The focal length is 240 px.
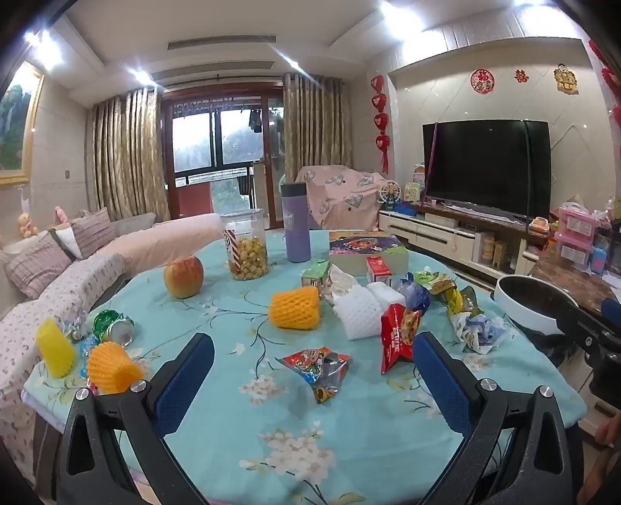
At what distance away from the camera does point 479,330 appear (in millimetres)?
270

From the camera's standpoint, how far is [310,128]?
288.6cm

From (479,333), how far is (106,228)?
2.683 metres

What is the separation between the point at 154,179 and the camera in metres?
2.248

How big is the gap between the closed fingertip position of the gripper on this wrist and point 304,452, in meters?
0.137

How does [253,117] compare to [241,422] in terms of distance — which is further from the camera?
[253,117]

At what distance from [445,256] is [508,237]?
57.8 cm

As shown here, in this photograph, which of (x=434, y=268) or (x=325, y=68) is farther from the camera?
(x=325, y=68)

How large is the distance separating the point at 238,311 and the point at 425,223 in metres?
1.961

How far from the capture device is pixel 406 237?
7.225 feet

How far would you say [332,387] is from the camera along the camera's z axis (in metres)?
0.243

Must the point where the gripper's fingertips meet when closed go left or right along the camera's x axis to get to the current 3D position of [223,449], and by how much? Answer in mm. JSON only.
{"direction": "left", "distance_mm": 83}

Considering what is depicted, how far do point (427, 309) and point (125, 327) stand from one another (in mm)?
523

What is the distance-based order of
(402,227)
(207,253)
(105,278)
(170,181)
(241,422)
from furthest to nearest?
(170,181) → (402,227) → (105,278) → (207,253) → (241,422)

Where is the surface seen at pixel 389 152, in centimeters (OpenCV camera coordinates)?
(90.7, -134.2, 251.4)

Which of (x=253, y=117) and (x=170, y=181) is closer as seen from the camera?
(x=170, y=181)

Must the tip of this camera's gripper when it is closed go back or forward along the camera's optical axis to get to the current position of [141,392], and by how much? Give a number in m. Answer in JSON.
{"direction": "back", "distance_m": 0.073}

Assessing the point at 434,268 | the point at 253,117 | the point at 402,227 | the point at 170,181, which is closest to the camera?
the point at 434,268

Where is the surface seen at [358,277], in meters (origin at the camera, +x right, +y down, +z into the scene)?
(0.105, 0.020, 0.536)

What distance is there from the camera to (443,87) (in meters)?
1.626

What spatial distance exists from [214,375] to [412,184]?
248.9 centimetres

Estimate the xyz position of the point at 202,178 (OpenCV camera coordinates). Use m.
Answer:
(-1.858, -1.521, 3.646)

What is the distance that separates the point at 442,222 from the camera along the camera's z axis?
1.837 m

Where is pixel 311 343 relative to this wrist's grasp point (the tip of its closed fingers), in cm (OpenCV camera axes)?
(0.0, 7.2, 20.2)

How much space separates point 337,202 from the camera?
2406 mm

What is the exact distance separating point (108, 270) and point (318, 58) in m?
3.066

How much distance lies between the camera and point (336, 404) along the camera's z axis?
0.746 feet
